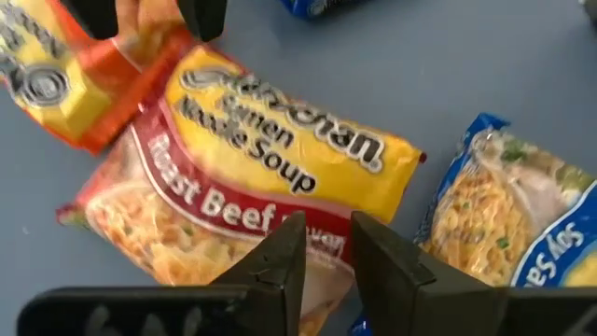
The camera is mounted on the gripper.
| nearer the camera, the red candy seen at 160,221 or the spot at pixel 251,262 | Not in frame |
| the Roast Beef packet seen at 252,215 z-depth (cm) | 10 |
